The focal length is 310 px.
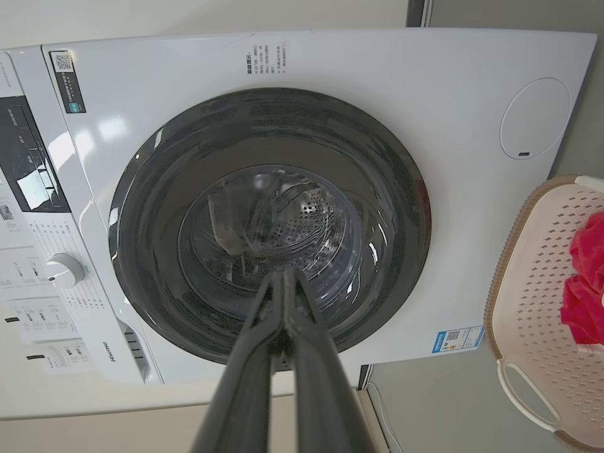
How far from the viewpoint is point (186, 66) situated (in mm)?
375

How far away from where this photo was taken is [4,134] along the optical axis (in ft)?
1.27

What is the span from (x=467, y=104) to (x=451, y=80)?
4.4 centimetres

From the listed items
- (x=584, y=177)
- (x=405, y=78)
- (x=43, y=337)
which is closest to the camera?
(x=584, y=177)

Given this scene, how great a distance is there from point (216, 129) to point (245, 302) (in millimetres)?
322

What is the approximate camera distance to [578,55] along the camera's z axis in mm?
446

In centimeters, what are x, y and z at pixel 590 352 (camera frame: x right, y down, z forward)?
(43.6, 19.0, 45.8)

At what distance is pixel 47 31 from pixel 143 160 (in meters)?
0.88

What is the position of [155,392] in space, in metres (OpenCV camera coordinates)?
(-0.799, 0.906, 1.548)

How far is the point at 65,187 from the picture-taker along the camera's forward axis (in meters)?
0.42

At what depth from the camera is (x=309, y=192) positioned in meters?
0.50

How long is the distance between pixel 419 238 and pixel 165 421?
1.73 metres

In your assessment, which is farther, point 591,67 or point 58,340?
point 58,340

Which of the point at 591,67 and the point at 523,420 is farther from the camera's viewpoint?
the point at 523,420

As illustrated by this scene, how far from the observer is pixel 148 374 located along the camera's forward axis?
59.9cm

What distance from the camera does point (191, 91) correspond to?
0.39 m

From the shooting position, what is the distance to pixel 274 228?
53.2cm

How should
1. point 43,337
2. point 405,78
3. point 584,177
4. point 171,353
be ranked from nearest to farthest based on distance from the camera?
point 584,177
point 405,78
point 171,353
point 43,337

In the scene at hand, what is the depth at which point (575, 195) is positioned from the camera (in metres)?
0.39

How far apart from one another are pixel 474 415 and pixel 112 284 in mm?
914

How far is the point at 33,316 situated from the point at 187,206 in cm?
143.7

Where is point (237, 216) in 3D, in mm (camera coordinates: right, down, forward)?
(-107, -17, 505)

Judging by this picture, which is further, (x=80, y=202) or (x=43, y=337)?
(x=43, y=337)
